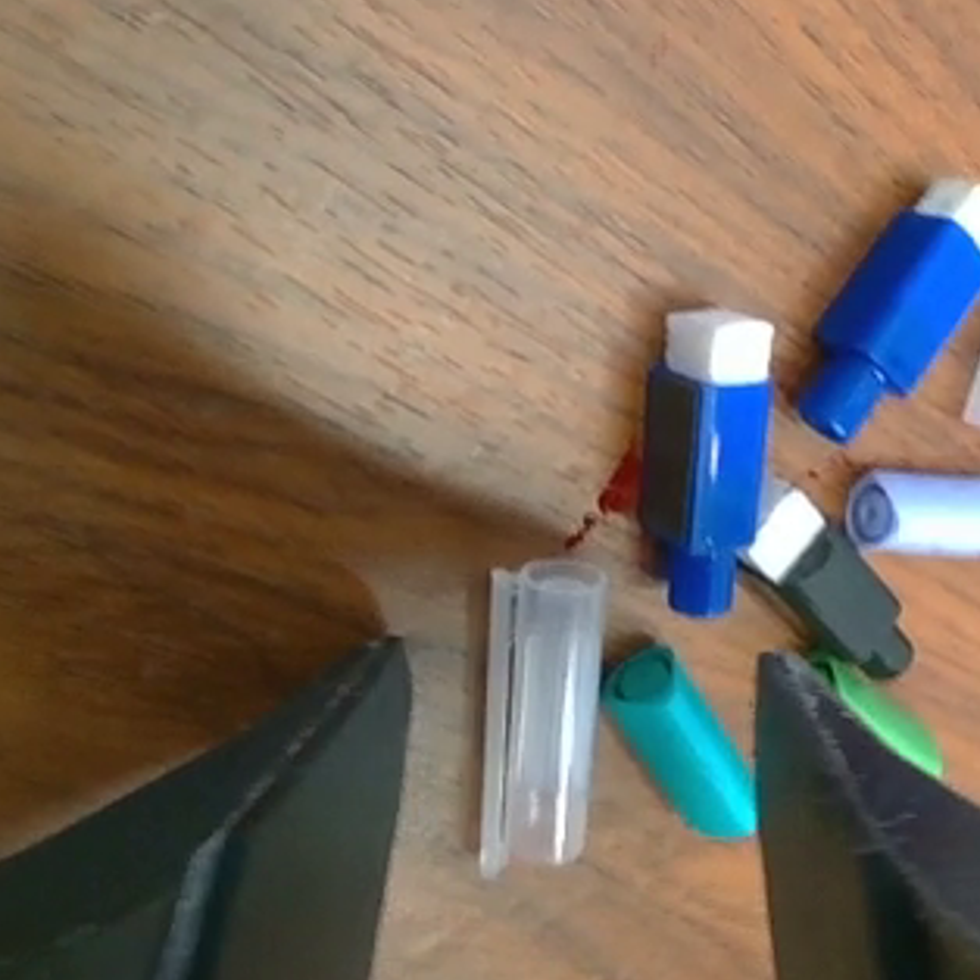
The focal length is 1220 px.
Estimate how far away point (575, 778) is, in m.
0.163
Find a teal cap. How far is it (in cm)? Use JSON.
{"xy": [681, 735], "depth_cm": 16.9}
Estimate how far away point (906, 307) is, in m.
0.166
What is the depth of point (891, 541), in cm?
17.9
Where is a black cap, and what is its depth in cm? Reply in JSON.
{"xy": [831, 582], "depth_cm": 17.3}
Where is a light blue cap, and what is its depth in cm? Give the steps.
Location: (940, 519)
Edges: (941, 557), (946, 476)
Size in the image = sqrt((946 - 941)**2 + (557 - 476)**2) = 81 px
True size ~ 1.2 cm
Distance from the camera = focal length * true size / size in the image = 1220 * 1.2 / 81 = 18.1 cm
